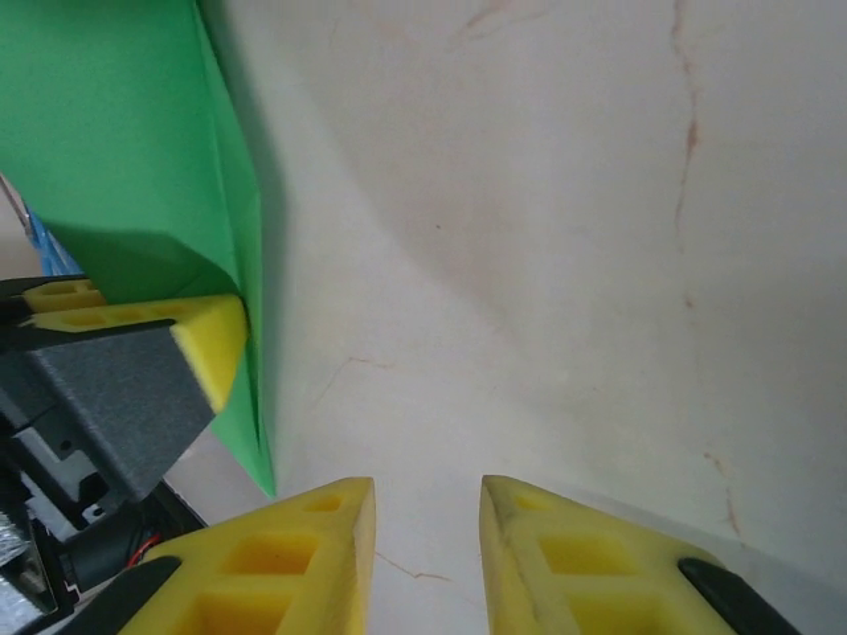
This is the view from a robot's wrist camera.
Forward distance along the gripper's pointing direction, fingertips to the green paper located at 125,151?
It's 8.2 centimeters.
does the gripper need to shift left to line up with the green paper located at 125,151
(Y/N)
Y.
